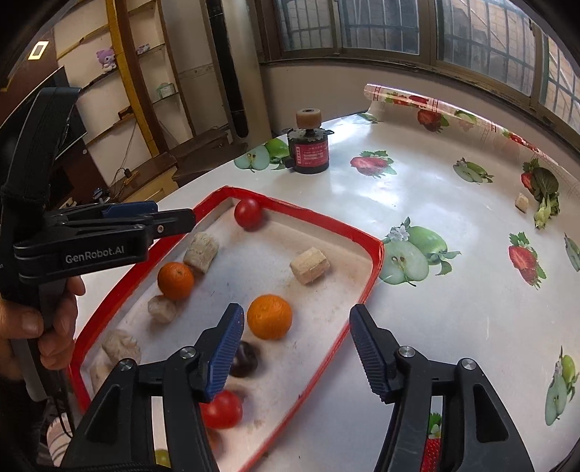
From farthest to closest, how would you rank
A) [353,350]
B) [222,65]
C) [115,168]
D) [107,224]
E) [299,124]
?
[115,168] → [222,65] → [299,124] → [353,350] → [107,224]

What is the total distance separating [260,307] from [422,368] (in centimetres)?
11.7

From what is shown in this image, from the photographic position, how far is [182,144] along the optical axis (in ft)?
4.51

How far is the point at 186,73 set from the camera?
4.727 ft

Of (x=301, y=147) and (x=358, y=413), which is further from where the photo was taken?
(x=301, y=147)

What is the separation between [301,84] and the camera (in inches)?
58.16

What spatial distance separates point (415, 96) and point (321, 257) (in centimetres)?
39.3

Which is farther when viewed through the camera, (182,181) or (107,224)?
(182,181)

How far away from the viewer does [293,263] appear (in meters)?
0.18

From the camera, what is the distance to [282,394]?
133mm

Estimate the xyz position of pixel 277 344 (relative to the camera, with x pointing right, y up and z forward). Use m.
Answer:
(-0.010, -0.083, 0.161)

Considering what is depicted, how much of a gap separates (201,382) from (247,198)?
0.22 metres

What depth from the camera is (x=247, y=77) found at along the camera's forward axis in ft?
4.78

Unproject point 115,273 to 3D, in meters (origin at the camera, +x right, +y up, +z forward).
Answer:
(-0.234, -0.046, 0.233)

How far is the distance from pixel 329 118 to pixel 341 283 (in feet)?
5.36

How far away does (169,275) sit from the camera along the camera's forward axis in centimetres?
18.1

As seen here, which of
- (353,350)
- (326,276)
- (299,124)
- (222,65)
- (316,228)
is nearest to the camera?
(353,350)

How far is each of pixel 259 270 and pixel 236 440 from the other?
15.3 centimetres

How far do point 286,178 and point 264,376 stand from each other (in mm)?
257

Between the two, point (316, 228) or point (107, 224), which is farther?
point (316, 228)

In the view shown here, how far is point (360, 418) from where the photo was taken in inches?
4.45

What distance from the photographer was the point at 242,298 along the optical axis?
7.55 inches

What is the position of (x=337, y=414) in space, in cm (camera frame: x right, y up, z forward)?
(3.2, -12.3, 11.9)
